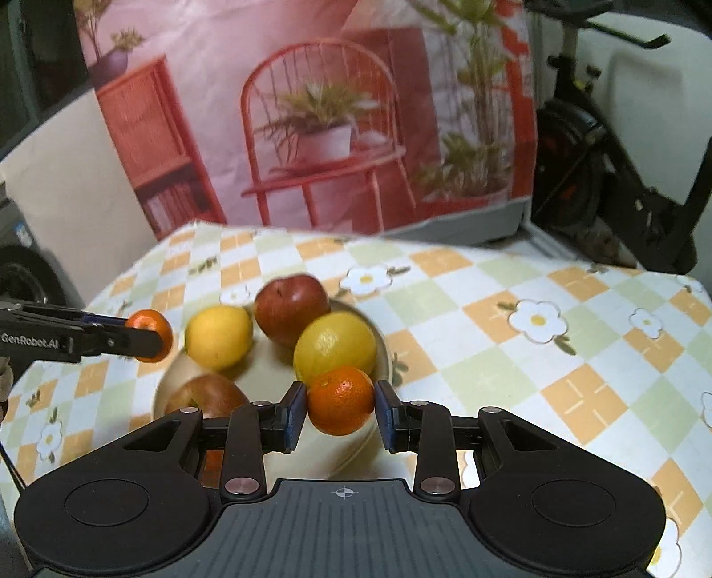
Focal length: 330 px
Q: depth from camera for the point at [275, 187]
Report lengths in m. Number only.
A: 0.827
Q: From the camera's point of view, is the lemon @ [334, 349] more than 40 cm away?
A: Nope.
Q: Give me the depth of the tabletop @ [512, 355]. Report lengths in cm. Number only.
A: 23.5
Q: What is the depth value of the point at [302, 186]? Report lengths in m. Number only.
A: 0.842
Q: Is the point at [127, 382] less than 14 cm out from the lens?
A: Nope.
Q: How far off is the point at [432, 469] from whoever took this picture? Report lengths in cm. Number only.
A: 6.4
